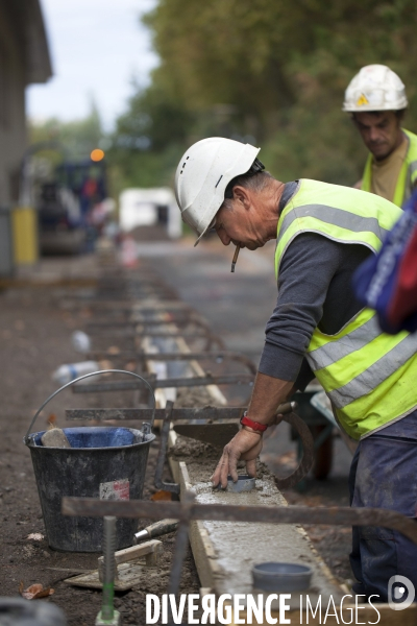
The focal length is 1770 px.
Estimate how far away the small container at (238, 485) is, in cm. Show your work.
Edges: (227, 483), (255, 483)
Actual span ≈ 13.0 cm
Apparent span = 255 - 227 = 28 px
Distance = focal length × actual span / apparent span = 1770 × 13.0 / 28 = 821.8 cm
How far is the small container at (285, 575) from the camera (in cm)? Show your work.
Edges: (251, 575), (312, 575)
Actual span ≈ 20.5 cm
Apparent span = 312 - 251 = 61 px
Distance = focal length × actual span / apparent span = 1770 × 20.5 / 61 = 594.8 cm
